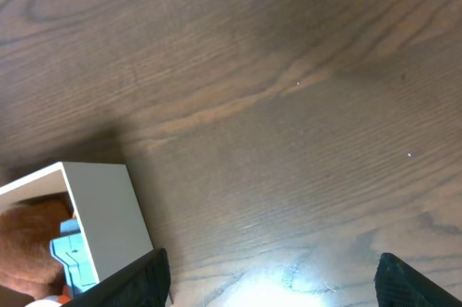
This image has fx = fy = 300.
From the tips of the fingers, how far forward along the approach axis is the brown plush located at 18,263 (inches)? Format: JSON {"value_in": 6.5}
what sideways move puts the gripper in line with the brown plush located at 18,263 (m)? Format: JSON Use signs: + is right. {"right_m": -0.262}
